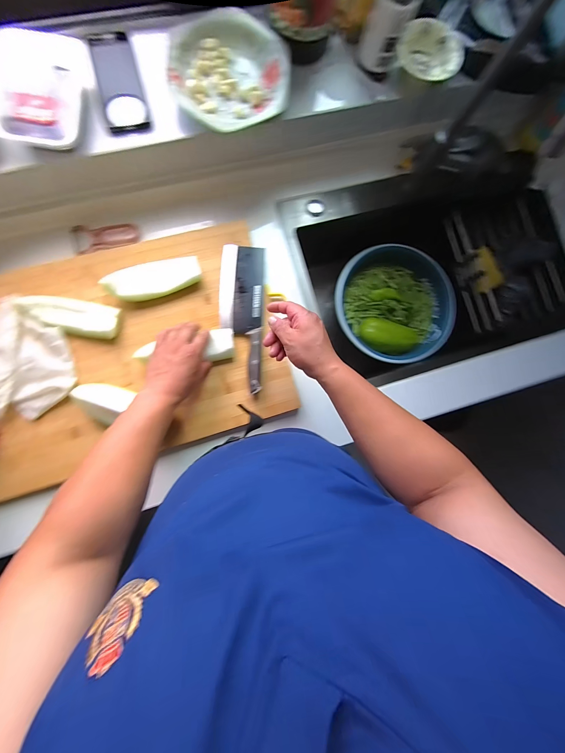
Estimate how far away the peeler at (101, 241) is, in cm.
54.0
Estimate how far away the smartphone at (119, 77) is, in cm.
45.8
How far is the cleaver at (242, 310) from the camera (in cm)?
52.8
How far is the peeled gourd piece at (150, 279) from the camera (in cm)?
51.1
